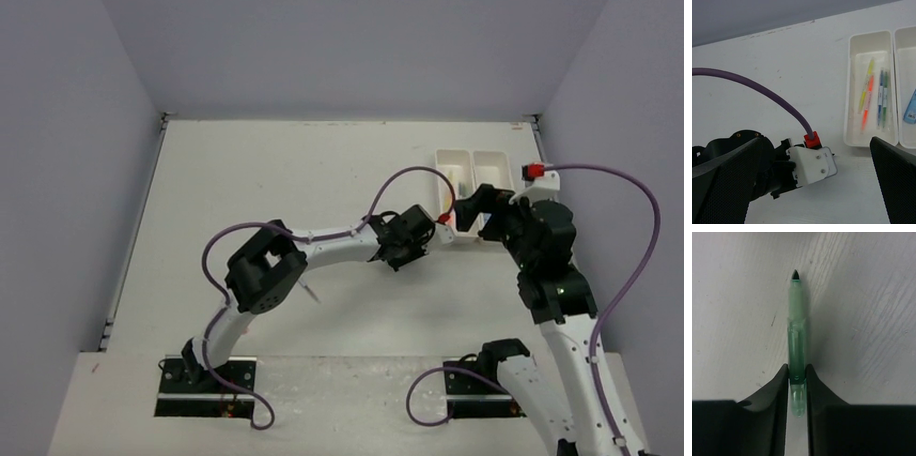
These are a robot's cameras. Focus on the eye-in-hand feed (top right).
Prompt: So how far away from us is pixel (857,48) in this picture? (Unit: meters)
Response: Looks like 0.46 m.

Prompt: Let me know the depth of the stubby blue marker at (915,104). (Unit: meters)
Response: Depth: 0.36 m.

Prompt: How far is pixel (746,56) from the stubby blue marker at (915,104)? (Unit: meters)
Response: About 0.54 m.

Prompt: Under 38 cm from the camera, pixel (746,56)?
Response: no

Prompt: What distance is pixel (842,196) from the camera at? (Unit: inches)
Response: Close to 14 in.

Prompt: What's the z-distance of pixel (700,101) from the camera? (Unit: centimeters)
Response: The depth is 65 cm.

